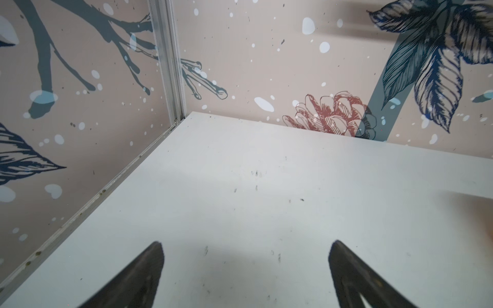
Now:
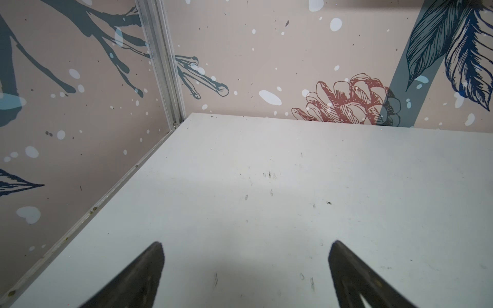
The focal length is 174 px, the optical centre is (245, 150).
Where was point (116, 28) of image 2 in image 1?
[131, 33]
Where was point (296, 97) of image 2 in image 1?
[287, 106]
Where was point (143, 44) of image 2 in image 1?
[153, 47]
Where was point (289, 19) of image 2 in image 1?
[284, 38]
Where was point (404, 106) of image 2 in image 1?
[379, 123]
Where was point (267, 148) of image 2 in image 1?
[257, 150]
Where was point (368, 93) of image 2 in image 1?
[349, 109]
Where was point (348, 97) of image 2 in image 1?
[332, 110]
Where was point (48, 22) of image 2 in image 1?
[79, 31]
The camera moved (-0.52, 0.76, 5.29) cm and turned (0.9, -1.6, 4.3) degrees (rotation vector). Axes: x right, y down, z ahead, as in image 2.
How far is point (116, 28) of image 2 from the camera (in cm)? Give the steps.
In image 1: (131, 33)
Lens distortion: small, but non-square pixels can throw off triangulation
Depth by eye ≈ 32.3 cm
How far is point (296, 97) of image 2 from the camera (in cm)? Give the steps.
In image 1: (287, 106)
Lens distortion: small
Corrected for the turn = (287, 106) rotated by (-0.9, 1.6, -4.3) degrees = (289, 105)
Disparity in y = 105 - 97 = 8 px, too small to triangulate
Depth by eye ≈ 45.3 cm
